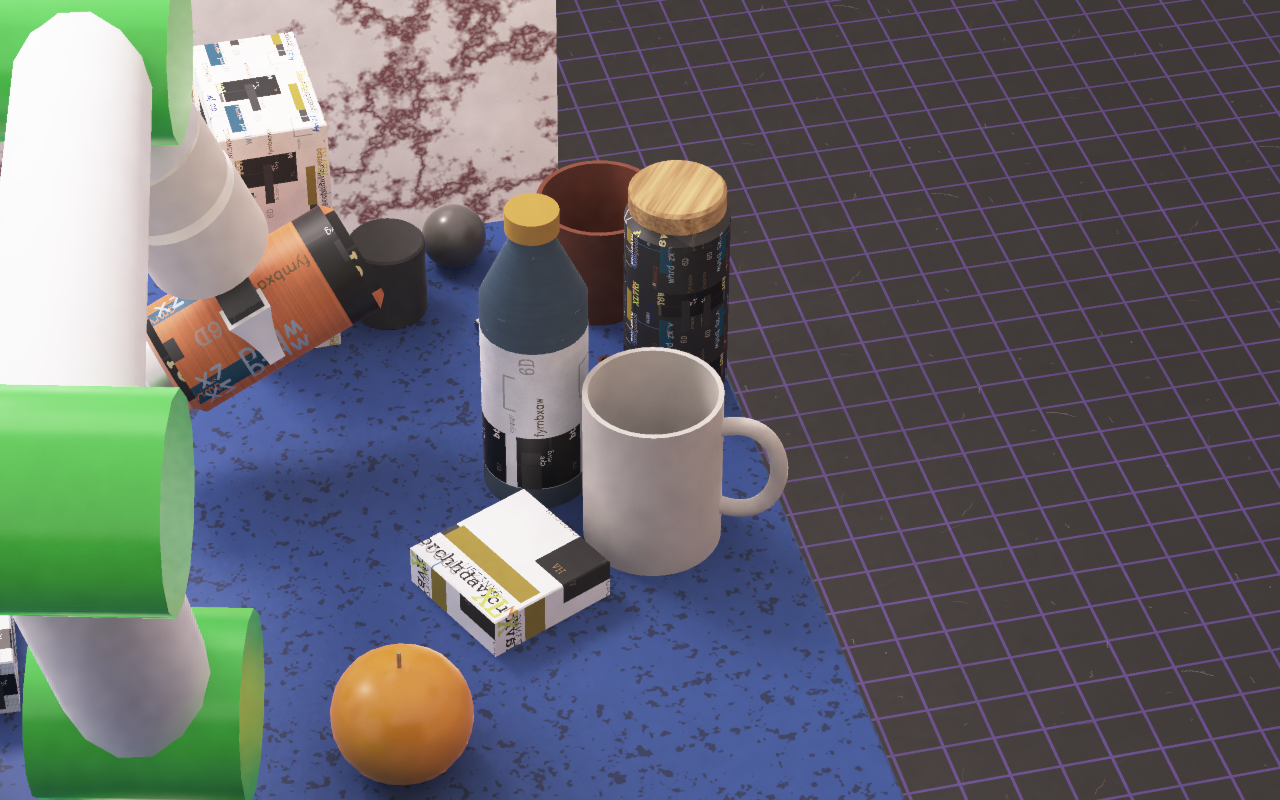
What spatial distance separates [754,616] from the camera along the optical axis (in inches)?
73.58

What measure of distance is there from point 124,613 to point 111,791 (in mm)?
252

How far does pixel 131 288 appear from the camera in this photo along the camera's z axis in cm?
145.0

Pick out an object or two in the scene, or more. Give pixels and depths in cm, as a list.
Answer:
- cylinder (395, 270): 203.0 cm
- ball (453, 235): 207.9 cm

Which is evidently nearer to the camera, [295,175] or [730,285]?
[295,175]

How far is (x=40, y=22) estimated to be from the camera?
5.481 ft

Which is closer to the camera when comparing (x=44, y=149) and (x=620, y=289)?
(x=44, y=149)

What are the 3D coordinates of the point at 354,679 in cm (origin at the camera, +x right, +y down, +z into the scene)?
(-14.6, 14.2, 174.2)

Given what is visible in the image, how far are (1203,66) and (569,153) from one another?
2.101ft

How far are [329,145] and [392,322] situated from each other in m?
0.457

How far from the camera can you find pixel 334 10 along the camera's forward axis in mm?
2410

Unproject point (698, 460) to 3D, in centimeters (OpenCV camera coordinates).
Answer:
(3.2, 3.3, 185.1)

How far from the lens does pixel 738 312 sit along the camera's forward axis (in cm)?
306.6

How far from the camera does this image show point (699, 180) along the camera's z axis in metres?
1.939

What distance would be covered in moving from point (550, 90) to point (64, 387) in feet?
3.952

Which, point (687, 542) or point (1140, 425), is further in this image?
point (1140, 425)

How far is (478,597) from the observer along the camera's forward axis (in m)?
1.842

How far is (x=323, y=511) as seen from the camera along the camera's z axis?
6.343 feet
